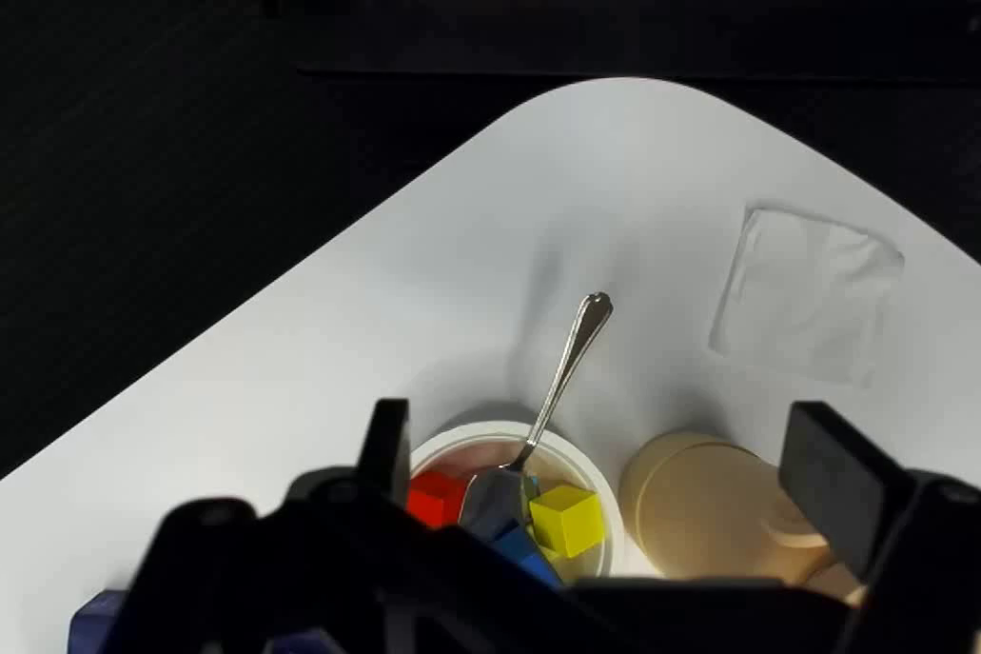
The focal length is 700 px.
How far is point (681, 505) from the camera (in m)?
0.38
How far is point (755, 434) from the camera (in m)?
0.48
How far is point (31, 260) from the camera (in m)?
1.20
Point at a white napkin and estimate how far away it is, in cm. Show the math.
Pixel: (814, 277)
Opposite edges: (730, 275), (883, 320)
Span in pixels = sqrt((883 - 730)^2 + (320 - 275)^2) = 159 px
Physical span ≈ 10.1 cm
Depth = focal length * physical span / span in pixels = 700 * 10.1 / 159 = 44.5 cm
